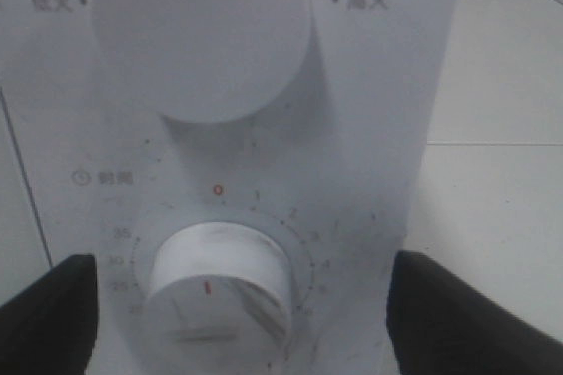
[request] How far do I shift left or right to line up with the round button located at (202, 33)? Reply in plain English.
[reply] That's 0.7 cm left.
